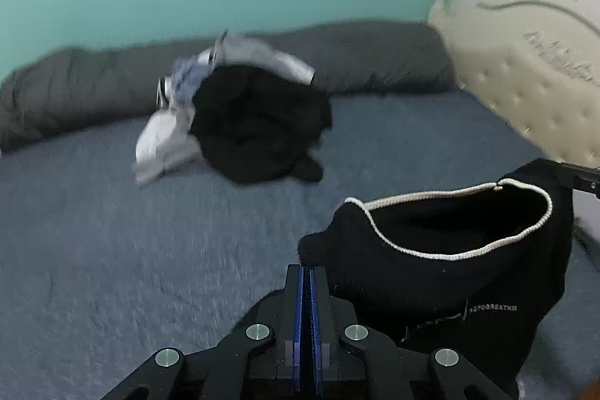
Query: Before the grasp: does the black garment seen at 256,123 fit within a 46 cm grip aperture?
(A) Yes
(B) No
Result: A
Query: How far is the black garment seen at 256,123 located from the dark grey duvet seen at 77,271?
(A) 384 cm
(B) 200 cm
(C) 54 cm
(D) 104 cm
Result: C
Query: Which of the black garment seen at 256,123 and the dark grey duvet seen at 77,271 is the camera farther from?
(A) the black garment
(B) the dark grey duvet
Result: A
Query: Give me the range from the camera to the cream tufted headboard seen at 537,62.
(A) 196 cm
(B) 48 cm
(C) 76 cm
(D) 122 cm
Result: C
